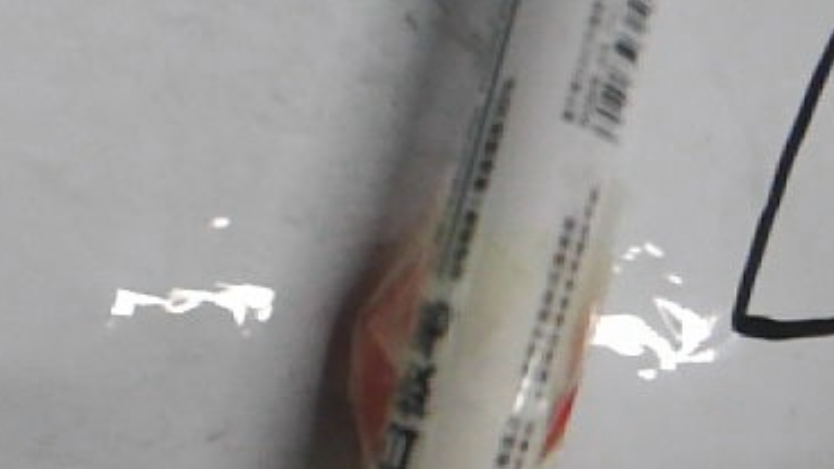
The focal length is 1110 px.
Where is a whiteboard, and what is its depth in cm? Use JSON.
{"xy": [105, 80], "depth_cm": 11.6}
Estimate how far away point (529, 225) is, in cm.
11.5
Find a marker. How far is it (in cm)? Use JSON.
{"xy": [483, 318], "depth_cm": 11.5}
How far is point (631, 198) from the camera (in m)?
0.150
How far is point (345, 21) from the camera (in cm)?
12.6
